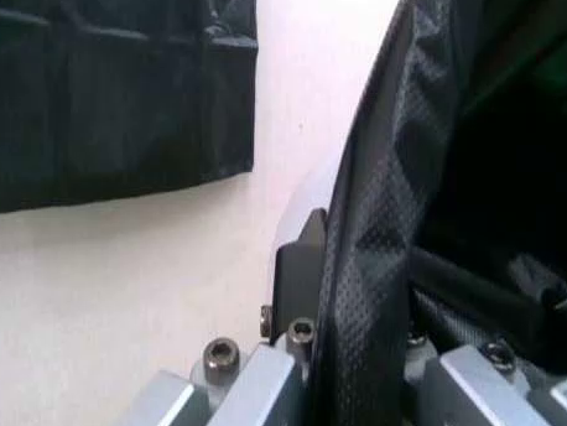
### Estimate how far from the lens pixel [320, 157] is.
59.0 cm

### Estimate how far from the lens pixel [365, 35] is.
59.1 cm

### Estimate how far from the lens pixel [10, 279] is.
39.0 cm

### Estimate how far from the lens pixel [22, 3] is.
31.8 cm

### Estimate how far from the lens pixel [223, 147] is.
46.4 cm

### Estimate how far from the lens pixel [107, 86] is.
36.9 cm

